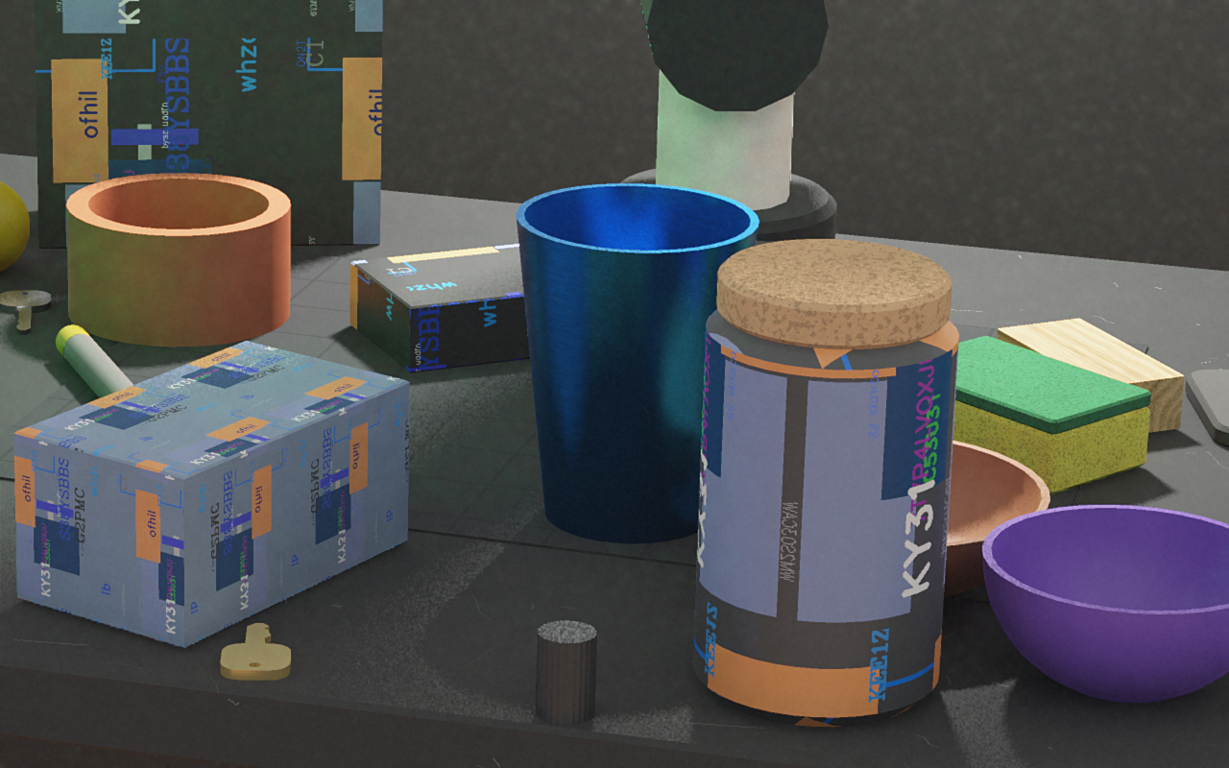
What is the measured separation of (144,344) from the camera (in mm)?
1680

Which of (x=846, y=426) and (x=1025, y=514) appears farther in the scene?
(x=1025, y=514)

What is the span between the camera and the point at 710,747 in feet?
4.307

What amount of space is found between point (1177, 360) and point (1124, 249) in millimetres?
402

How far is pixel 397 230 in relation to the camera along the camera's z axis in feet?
6.068

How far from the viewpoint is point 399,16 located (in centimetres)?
215.5

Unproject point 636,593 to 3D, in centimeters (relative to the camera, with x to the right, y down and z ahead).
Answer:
(0.8, 7.4, 143.7)

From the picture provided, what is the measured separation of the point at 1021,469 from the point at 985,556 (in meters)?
0.112

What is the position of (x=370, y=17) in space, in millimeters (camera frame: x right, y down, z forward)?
(-108, -162, 1793)

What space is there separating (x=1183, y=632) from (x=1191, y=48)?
0.789 m

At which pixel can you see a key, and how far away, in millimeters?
(24, 306), 1718 millimeters

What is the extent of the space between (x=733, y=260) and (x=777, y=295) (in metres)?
0.038

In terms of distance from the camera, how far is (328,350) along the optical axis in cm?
168.0

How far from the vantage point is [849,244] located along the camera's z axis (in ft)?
4.413

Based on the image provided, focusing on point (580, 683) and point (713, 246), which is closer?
point (580, 683)

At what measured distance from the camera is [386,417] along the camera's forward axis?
1447mm

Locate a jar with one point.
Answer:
[825,481]

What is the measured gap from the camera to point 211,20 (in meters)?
1.784

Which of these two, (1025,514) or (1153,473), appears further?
(1153,473)
